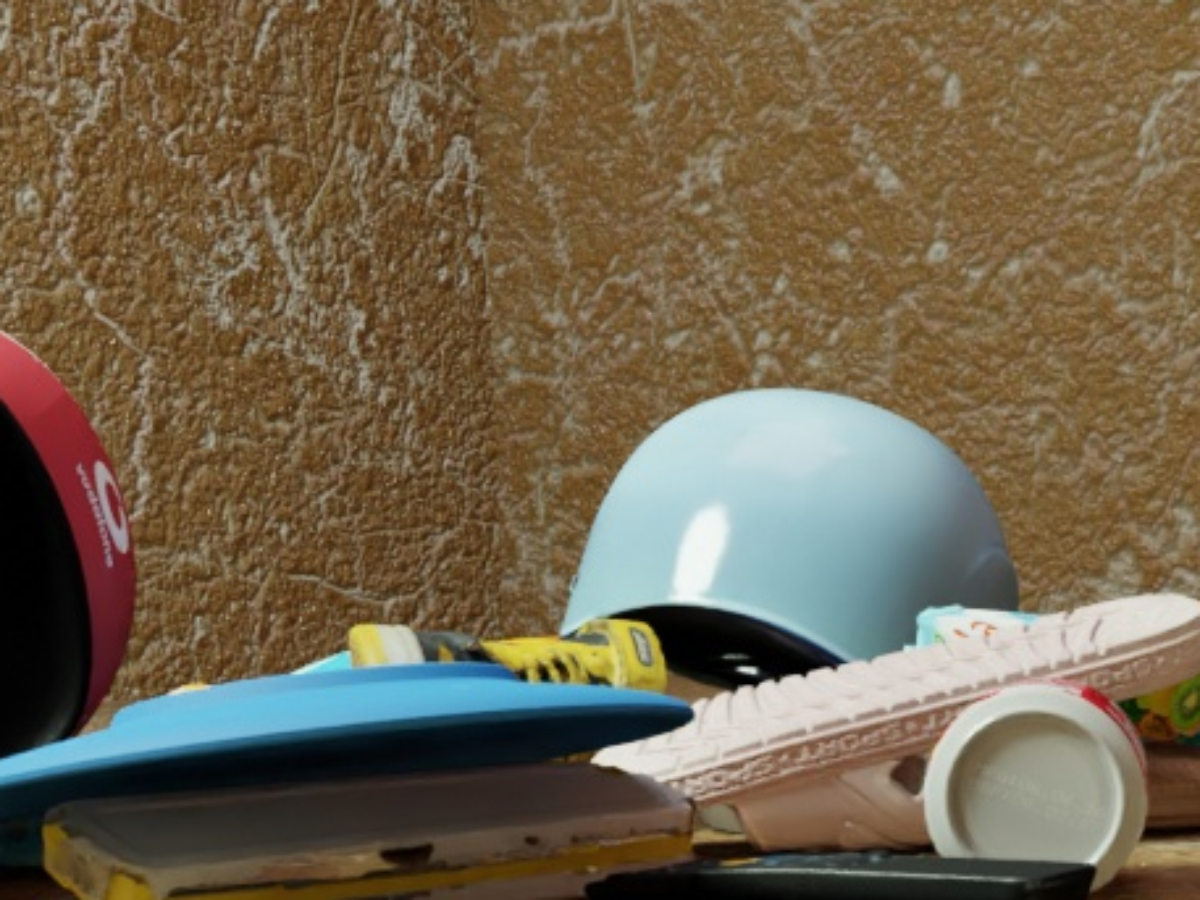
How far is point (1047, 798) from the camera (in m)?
0.698
